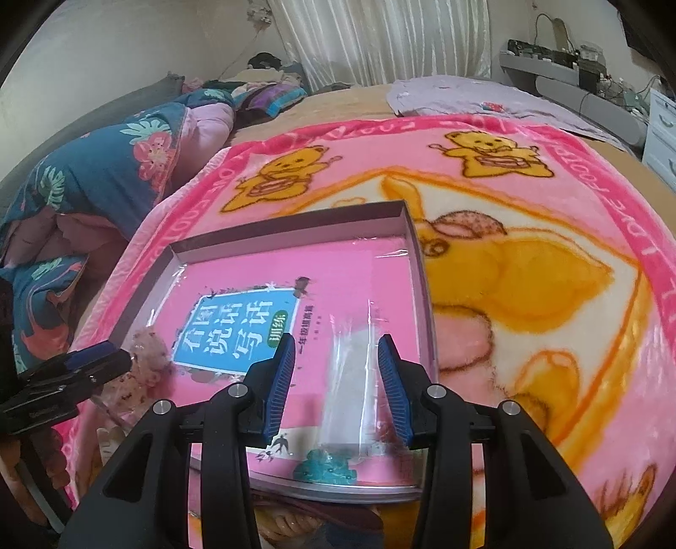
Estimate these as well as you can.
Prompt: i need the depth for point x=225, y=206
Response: 15.9 in

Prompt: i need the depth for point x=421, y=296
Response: 6.5 in

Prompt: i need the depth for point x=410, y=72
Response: 70.4 in

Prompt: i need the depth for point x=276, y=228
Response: 10.4 in

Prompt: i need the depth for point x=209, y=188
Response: 19.4 in

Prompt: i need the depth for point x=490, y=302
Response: 6.9 in

